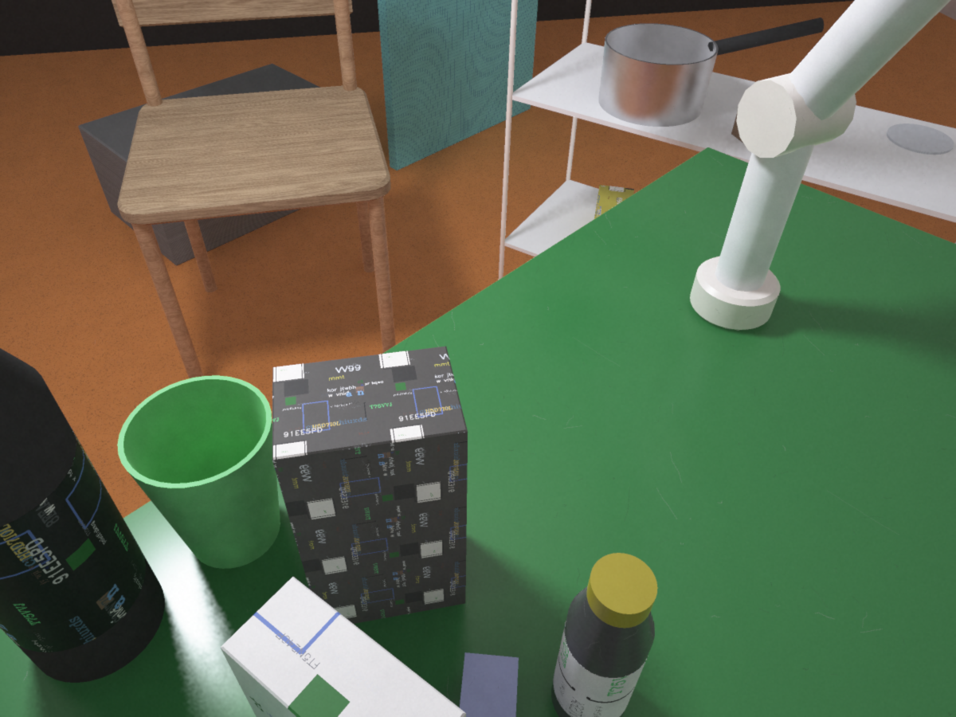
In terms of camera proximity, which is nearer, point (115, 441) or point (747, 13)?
point (115, 441)

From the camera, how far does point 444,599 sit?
44.0 centimetres

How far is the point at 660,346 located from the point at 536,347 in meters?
0.108

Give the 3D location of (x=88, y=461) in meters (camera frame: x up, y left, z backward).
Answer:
(-0.052, 0.196, -0.360)

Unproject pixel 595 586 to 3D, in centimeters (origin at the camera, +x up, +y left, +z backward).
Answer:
(-10.2, -5.3, -32.0)

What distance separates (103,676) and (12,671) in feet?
0.177

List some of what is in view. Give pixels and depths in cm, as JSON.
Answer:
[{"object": "bottle", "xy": [605, 639], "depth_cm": 32.7}]

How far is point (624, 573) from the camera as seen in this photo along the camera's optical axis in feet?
1.066

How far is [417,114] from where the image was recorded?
2.085 m

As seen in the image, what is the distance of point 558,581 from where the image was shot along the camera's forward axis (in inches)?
18.17

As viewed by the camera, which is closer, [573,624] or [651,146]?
[573,624]

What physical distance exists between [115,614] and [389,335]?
1.052m

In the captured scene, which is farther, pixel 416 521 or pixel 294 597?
pixel 416 521

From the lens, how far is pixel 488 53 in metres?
2.176

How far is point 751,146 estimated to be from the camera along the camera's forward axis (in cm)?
54.5

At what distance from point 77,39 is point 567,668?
3162 mm

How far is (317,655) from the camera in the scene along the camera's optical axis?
26.9 cm

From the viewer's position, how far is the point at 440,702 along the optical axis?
25.7 cm
